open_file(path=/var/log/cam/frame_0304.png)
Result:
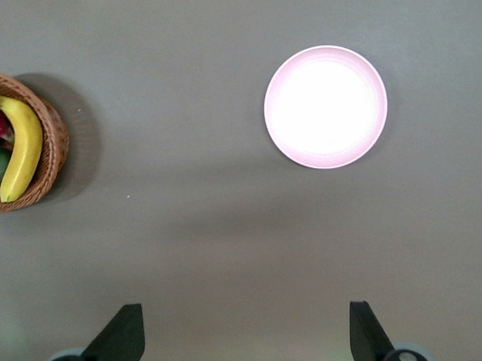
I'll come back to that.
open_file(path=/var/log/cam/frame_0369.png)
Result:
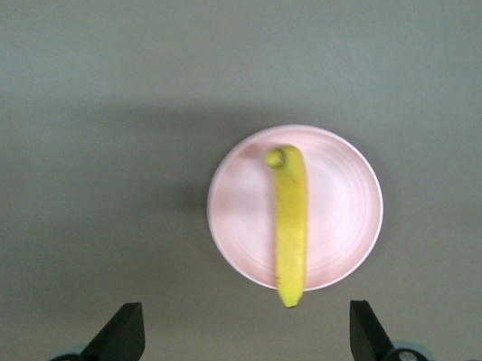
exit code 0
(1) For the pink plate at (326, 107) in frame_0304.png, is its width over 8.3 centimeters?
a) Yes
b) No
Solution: a) Yes
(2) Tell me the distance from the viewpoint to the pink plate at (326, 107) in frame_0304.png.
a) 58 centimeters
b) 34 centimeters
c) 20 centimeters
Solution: a) 58 centimeters
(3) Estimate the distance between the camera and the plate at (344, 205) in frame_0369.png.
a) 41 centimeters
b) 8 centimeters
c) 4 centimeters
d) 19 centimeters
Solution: a) 41 centimeters
